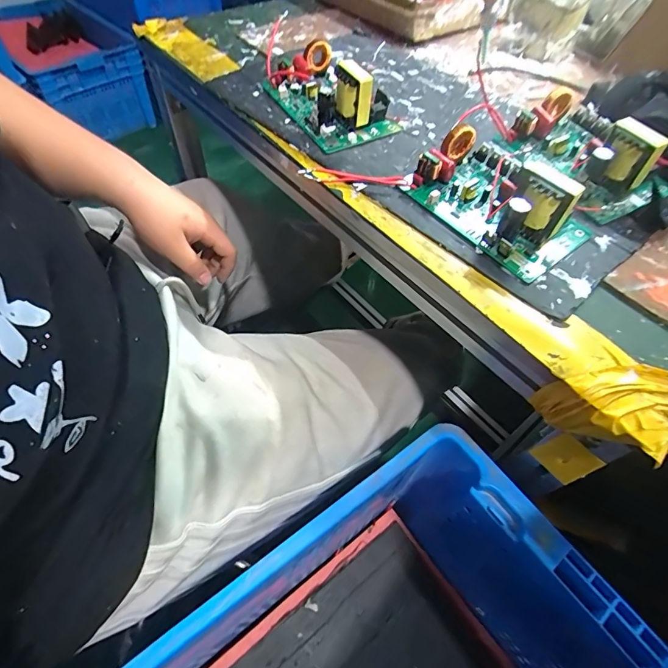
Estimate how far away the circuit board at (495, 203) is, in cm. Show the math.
Opposite edges: (427, 151), (566, 258)
Physical size ~ 14.7 cm
Apparent size = sqrt((566 - 427)**2 + (258 - 151)**2) = 175 px
Focal length ~ 410 px
Depth = focal length * physical size / apparent size = 410 * 14.7 / 175 = 34.4 cm
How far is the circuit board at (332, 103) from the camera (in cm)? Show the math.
Opposite edges: (295, 55), (378, 139)
Physical size ~ 12.6 cm
Apparent size = sqrt((378 - 295)**2 + (139 - 55)**2) = 118 px
Depth = focal length * physical size / apparent size = 410 * 12.6 / 118 = 43.8 cm
